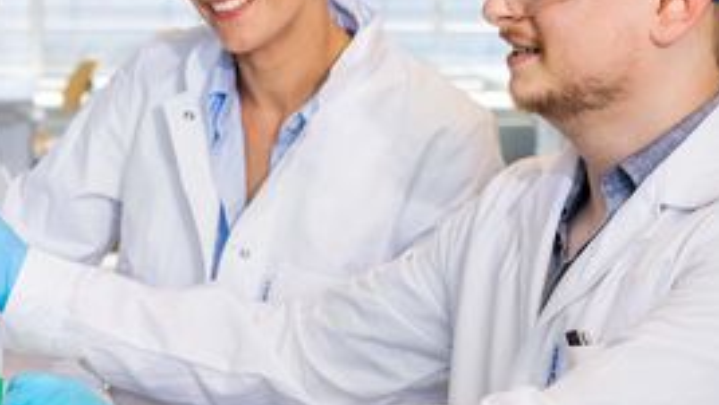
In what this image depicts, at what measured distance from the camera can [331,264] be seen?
244cm

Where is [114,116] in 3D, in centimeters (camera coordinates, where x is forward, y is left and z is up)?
(265, 29, 10)

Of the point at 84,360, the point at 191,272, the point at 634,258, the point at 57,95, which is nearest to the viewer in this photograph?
the point at 634,258

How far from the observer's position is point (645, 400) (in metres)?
1.57

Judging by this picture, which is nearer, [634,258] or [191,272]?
[634,258]

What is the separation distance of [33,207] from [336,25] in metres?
0.44

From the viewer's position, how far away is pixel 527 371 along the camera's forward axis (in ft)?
6.15

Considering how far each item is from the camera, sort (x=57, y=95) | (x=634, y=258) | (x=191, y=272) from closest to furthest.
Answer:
(x=634, y=258) → (x=191, y=272) → (x=57, y=95)

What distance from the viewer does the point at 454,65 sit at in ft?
29.3

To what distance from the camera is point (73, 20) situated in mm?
8707

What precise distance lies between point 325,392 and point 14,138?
16.2ft

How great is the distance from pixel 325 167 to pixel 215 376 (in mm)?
416

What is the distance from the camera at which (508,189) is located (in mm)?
2042

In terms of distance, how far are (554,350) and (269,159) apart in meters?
0.78

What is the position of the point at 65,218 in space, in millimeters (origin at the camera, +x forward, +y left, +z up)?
(2681, 356, -20)

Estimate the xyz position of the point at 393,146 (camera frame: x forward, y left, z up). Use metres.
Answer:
(2.46, -0.04, 0.06)

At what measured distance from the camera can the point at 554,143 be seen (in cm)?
844

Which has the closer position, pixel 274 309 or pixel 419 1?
pixel 274 309

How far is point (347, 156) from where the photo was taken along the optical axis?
2.44 m

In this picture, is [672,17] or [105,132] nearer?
[672,17]

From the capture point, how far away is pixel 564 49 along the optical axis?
5.97 ft

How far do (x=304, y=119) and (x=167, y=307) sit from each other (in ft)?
1.42

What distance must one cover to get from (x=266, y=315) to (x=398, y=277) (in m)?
0.14
